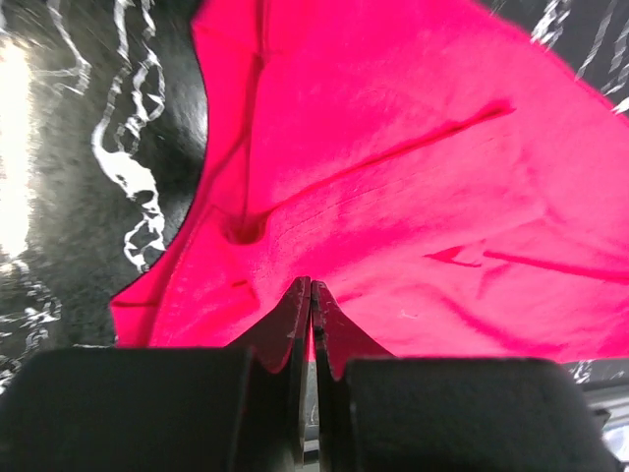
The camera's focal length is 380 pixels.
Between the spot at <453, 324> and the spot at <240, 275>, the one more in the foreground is the spot at <240, 275>.
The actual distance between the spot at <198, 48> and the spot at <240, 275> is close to 10.7 centimeters.
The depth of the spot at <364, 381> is 3.4 centimeters.
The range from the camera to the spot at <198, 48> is 15.8 centimeters.
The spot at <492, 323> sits 32.3 centimeters from the camera.
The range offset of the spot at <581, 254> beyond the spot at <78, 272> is 15.9 centimeters.
